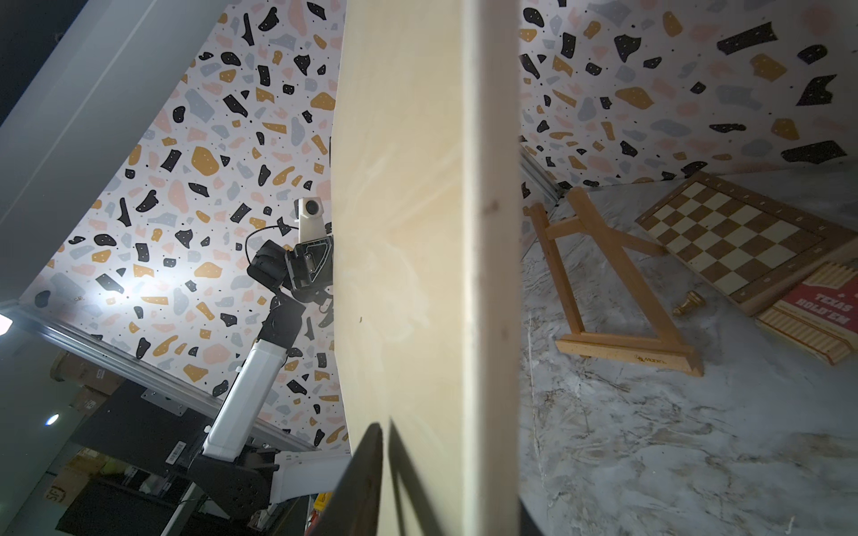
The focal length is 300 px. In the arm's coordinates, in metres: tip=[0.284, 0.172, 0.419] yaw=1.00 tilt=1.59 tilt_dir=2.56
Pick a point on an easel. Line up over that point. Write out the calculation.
Easel: pixel (627, 353)
Going straight down, the gripper lands at: (424, 437)
Offset right in the image ≈ 0.049 m
Offset up in the image ≈ 0.270 m
Image right, in the arm's axes = (cos(yaw), sin(yaw)) = (cos(1.00), sin(1.00)) = (0.540, 0.841)
Image up, in the arm's axes = (-sin(yaw), cos(yaw)) = (-0.841, 0.540)
Move = offset right * image right + offset up * image up = 0.049 * (0.540, 0.841) + 0.270 * (-0.841, 0.540) = (-0.201, 0.187) m
New position = tip + move = (0.284, 0.172) + (-0.201, 0.187) = (0.083, 0.359) m
Distance to move = sqrt((-0.201)^2 + 0.187^2) = 0.275 m
Lined up already (within 0.02 m)? 0.275 >= 0.02, so no
